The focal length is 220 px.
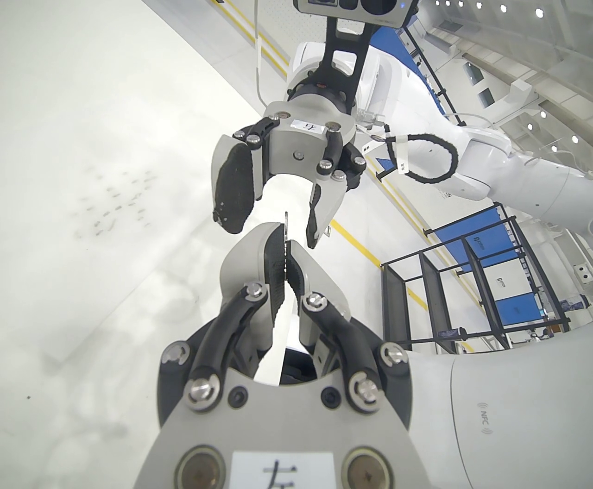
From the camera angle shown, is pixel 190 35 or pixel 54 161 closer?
pixel 54 161

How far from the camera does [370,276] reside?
2.17m

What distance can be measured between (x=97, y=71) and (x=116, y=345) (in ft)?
1.19

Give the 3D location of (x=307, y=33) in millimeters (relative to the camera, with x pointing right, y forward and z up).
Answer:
(203, 2235, 2244)

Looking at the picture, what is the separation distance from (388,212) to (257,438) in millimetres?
3547

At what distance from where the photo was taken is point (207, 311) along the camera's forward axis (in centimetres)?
28.3

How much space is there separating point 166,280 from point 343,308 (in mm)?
237

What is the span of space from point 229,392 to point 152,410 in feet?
0.74

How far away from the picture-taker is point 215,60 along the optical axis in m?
1.72

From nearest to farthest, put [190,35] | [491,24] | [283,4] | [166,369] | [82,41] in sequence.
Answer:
[166,369] < [82,41] < [190,35] < [283,4] < [491,24]

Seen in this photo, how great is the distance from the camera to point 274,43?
2392 millimetres

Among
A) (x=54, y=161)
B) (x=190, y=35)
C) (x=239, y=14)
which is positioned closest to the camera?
(x=54, y=161)

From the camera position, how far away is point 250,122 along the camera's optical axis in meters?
0.50

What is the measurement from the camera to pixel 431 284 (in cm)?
179.8

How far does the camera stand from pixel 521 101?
300.5 centimetres

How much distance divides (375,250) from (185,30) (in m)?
2.61

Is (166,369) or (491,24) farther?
(491,24)

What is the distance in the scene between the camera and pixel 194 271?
287 mm

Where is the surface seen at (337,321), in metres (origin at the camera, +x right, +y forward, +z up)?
(0.019, 0.083, -0.029)

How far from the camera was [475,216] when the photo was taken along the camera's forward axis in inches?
124.32

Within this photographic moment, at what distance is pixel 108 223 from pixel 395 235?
3324 millimetres

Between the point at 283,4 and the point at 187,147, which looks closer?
the point at 187,147

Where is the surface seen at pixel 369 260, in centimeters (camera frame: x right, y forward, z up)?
(82.5, 225.6, -16.0)
